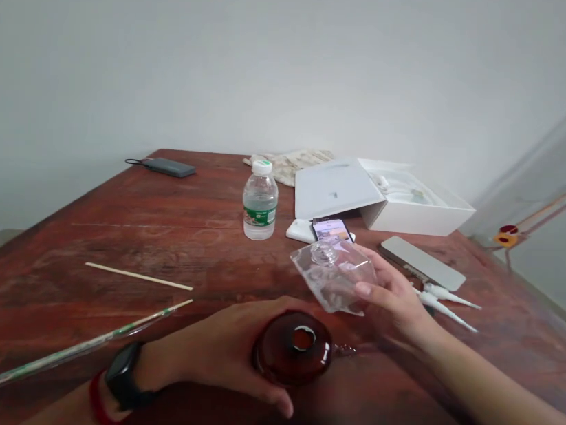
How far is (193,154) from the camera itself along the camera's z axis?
83.7cm

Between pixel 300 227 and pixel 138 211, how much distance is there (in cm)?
37.5

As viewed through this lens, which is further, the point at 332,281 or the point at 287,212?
the point at 287,212

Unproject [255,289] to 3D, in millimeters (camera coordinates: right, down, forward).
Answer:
(-44, 173, 377)

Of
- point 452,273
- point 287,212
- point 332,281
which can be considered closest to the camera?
point 332,281

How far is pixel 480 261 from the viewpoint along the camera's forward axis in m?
0.46

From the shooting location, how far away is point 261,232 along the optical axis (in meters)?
0.47

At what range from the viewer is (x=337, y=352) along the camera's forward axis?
0.30 m

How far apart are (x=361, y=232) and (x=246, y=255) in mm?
276

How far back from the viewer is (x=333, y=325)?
32.2 centimetres

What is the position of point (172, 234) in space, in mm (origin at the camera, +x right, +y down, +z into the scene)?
(-225, 60, 466)

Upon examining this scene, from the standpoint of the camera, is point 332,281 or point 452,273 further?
point 452,273

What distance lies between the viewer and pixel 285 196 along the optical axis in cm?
62.7

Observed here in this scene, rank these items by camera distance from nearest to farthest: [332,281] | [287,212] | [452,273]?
1. [332,281]
2. [452,273]
3. [287,212]

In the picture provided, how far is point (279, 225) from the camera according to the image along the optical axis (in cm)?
52.3

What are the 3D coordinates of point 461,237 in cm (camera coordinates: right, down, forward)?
(48.9, 9.1, 55.2)

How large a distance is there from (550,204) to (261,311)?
140.1 centimetres

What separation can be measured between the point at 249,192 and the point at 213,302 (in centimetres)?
23.6

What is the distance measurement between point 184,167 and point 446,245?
80.9 cm

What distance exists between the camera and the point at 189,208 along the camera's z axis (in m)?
0.55

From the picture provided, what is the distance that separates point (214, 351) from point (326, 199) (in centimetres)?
41.2

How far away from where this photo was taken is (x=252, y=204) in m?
0.40

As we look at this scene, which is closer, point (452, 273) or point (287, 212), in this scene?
point (452, 273)
